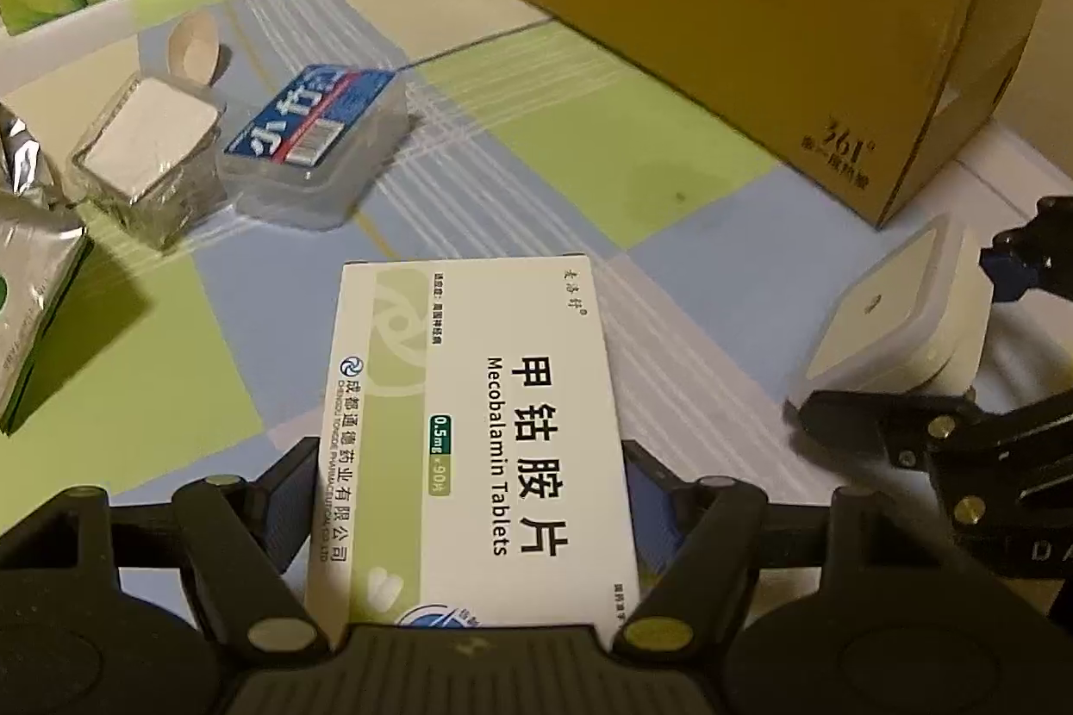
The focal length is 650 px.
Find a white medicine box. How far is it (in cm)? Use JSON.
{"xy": [483, 428], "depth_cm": 14.2}
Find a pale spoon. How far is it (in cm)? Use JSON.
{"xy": [195, 43], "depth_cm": 34.1}
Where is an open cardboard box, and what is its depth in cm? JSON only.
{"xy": [742, 6], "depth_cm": 25.0}
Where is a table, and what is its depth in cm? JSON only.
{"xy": [656, 159], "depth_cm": 28.2}
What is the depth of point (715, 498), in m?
0.095
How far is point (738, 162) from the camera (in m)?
0.281
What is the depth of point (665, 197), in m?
0.265
